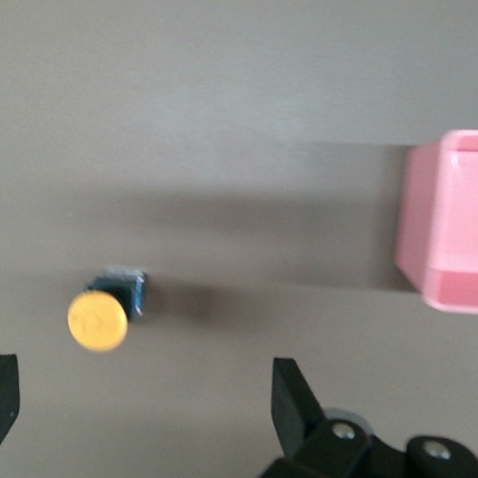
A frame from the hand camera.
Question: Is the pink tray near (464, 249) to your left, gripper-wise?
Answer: Nope.

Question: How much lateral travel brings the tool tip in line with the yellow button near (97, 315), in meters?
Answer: I'd say 0.039 m left.

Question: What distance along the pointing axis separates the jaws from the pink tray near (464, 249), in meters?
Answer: 0.160 m in the pointing direction.

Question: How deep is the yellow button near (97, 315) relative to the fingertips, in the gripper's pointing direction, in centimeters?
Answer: Roughly 11.0 cm.

